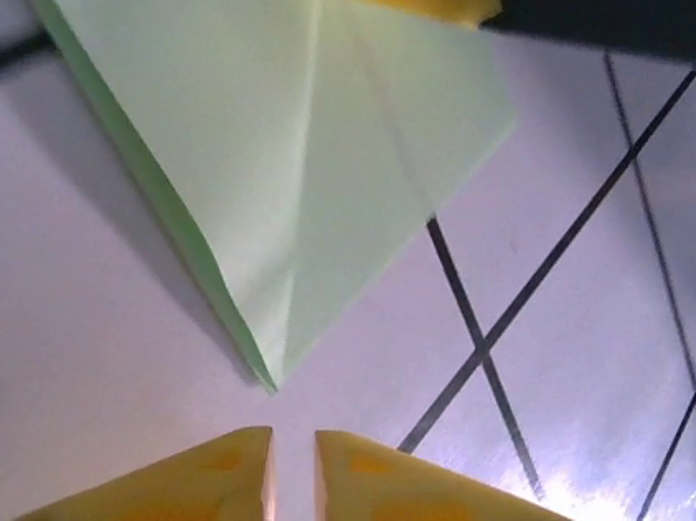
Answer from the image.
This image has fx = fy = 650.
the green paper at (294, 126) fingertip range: 2 in
